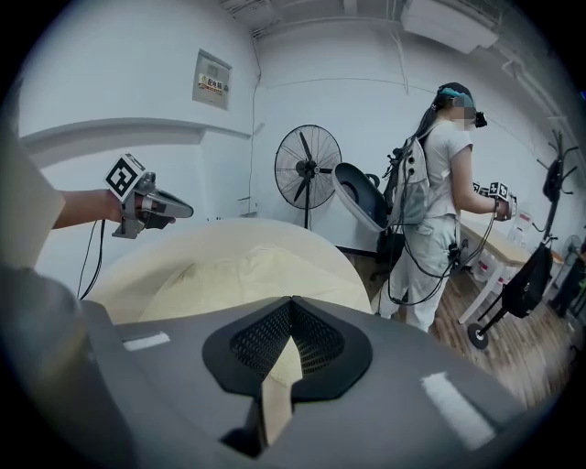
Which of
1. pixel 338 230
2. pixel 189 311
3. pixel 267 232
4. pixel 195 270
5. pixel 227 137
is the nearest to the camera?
pixel 189 311

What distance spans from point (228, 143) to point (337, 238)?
67.74 inches

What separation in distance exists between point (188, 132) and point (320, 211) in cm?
162.1

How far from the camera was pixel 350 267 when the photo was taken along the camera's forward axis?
0.421 meters

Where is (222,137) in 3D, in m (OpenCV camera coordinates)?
(-0.731, -0.949, 1.176)

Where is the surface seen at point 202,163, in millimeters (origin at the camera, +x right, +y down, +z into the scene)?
(-876, -640, 1113)

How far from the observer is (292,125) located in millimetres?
1393

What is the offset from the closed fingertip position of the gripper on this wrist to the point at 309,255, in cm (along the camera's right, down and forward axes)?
(6.3, 3.5, 37.8)

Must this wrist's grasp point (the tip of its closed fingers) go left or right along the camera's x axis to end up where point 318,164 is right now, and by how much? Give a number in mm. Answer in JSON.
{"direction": "right", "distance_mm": 235}

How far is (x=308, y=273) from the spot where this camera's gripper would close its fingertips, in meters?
0.303

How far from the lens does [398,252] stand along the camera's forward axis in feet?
3.572

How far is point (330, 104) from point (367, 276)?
6.351ft

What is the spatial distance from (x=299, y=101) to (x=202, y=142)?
115.6 centimetres

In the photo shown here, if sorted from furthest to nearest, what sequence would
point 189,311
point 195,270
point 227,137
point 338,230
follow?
1. point 338,230
2. point 227,137
3. point 195,270
4. point 189,311

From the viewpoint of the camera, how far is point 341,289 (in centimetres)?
33.8

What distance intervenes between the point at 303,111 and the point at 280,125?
1.045ft

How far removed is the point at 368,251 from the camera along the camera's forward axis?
5.590 ft

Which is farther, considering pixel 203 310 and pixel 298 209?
pixel 298 209

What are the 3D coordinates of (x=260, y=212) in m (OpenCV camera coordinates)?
(-0.484, -0.261, 1.948)

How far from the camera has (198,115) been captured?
0.798m

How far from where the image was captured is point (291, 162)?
1.113 metres

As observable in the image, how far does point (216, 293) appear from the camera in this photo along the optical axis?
30.5cm

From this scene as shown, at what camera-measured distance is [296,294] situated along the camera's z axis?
325mm

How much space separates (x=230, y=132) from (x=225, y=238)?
132.4 centimetres

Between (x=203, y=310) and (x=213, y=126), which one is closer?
(x=203, y=310)

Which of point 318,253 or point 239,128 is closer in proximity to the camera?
point 318,253

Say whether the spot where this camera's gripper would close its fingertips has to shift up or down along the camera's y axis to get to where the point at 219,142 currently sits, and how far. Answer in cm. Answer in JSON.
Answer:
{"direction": "up", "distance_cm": 94.1}
